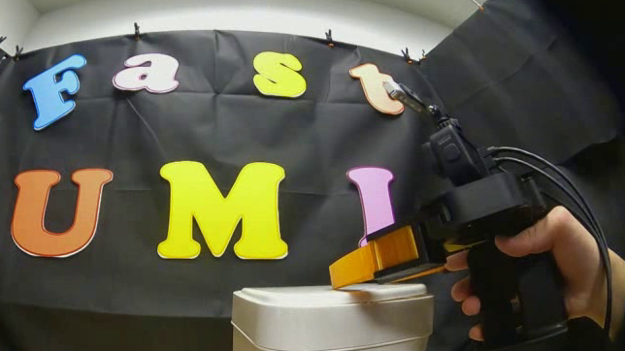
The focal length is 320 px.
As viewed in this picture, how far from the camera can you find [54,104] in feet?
2.383

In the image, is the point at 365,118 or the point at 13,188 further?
the point at 365,118

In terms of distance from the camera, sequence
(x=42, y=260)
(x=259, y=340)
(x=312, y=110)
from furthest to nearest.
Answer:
(x=312, y=110), (x=42, y=260), (x=259, y=340)

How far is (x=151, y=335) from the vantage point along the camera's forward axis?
1.807ft

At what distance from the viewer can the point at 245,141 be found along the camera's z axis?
0.882 m

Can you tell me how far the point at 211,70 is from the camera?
0.963m

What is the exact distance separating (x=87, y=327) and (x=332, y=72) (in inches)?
48.58

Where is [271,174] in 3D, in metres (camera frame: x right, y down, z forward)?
(-0.113, -0.004, 0.858)

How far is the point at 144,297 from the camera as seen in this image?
23.05 inches

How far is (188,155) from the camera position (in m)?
0.794

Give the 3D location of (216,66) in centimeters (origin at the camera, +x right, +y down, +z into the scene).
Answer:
(-28.0, -43.5, 97.7)

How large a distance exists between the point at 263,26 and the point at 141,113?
726mm

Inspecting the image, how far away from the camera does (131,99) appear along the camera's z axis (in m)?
0.818

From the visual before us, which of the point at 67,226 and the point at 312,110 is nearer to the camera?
the point at 67,226

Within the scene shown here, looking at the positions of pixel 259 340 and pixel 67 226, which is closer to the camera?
pixel 259 340

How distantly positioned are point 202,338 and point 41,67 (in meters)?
1.193

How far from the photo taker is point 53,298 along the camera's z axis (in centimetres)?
48.4

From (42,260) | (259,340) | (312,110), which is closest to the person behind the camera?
(259,340)

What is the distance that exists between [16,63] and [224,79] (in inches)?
32.69

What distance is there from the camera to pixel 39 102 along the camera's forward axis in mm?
707

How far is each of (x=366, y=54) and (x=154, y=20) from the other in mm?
881

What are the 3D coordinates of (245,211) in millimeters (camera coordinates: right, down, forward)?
(-174, 107, 781)

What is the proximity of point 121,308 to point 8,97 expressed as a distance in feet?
3.034
